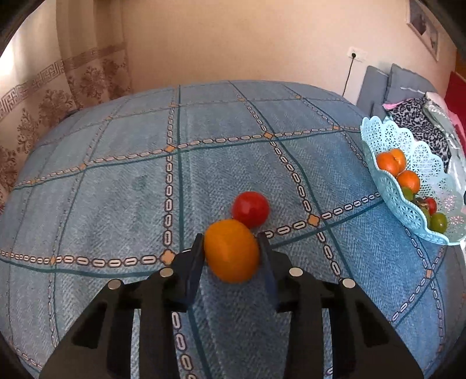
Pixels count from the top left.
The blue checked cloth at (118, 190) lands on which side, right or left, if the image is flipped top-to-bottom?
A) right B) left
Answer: B
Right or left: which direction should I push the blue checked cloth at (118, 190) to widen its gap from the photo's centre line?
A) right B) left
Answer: B
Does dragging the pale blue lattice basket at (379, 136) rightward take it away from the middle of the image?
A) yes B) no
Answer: A
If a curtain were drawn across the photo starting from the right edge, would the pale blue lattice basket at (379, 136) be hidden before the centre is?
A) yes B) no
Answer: A
